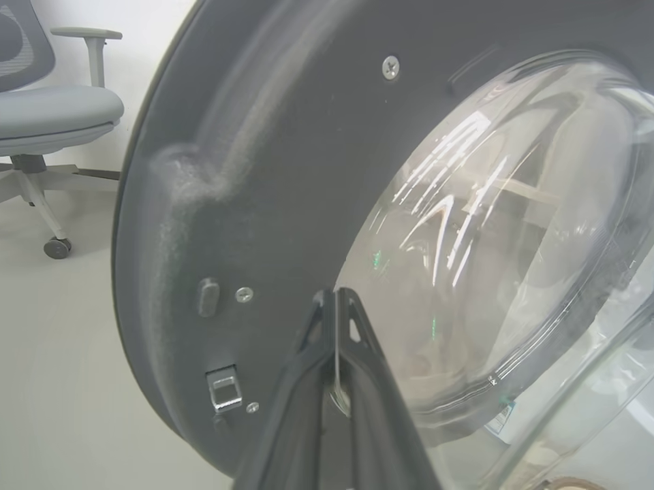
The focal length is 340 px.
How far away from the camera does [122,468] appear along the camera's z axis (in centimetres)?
50.7

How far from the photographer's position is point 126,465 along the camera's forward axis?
1.674 ft

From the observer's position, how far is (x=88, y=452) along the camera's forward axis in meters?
0.518

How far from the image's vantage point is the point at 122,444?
0.536 m
